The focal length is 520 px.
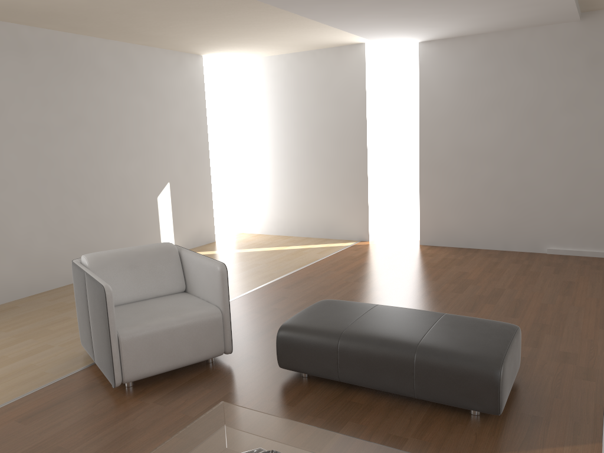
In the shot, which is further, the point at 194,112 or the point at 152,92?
the point at 194,112

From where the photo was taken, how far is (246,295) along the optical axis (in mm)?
4861

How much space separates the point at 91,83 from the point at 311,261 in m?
3.12

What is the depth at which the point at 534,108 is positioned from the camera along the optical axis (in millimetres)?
5827

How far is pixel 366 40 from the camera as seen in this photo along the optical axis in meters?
6.53

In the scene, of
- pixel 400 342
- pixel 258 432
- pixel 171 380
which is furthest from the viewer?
pixel 171 380

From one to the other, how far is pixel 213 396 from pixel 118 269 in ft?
3.75

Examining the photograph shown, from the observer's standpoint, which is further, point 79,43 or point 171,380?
point 79,43

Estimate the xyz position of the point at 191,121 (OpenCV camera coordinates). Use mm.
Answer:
(-1478, -1406, 7026)

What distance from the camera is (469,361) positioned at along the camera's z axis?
2555 mm

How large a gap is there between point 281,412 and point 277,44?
501 centimetres

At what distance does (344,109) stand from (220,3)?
2.82 meters

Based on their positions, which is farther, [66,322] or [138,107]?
[138,107]

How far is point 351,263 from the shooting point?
5.90 meters

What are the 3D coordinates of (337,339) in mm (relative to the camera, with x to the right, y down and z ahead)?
(195, 629, 2912)

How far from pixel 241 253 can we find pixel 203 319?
344 cm

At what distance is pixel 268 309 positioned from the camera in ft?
14.6

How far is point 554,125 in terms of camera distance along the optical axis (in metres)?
5.76

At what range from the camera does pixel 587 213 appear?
18.8 ft

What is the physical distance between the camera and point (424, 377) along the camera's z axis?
2.65 meters

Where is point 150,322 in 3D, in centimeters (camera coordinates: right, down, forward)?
(-90, 57, 310)

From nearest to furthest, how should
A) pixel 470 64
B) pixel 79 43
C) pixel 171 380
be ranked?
pixel 171 380
pixel 79 43
pixel 470 64

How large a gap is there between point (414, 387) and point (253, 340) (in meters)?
1.42
